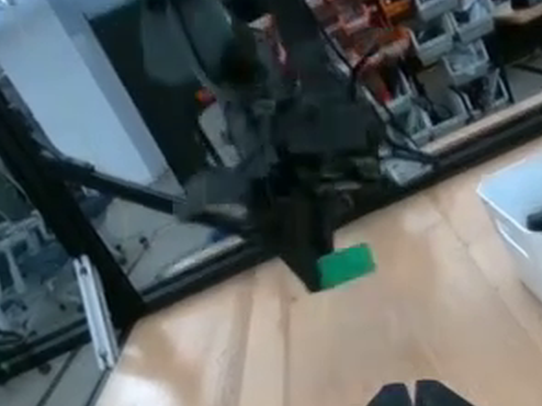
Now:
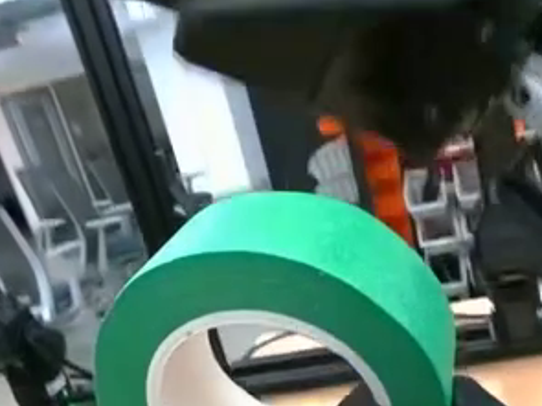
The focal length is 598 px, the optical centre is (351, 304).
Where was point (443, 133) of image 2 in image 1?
moved
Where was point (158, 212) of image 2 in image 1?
[26, 159]
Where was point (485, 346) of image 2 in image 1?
[346, 209]
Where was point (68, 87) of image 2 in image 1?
out of view
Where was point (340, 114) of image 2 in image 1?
moved
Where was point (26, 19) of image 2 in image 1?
out of view
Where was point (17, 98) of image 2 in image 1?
out of view
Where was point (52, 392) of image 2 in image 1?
out of view
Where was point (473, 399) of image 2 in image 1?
on the gripper
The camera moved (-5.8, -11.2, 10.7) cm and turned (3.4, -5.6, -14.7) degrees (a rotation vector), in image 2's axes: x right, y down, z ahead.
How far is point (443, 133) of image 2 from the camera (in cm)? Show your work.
Same point in image 1: it moved, so can't triangulate
Estimated depth ≈ 16.6 cm
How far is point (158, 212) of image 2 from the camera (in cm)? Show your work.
Same point in image 1: (26, 159)
Lens distortion: small
With the camera's turn undone = (26, 159) rotated by (-3.4, 5.6, 14.7) degrees = (141, 135)
Shift in y = 135 − 212 = -77 px
Pixels from centre = 135 − 304 = -169 px
Depth = (focal length × move down − pixels from centre × move ahead) / shift = (598 × (-11.2) − (-169) × 10.7) / (-77) = (-6697.6 − (-1808.3)) / (-77) = -4889.3 / (-77) = 63.5 cm
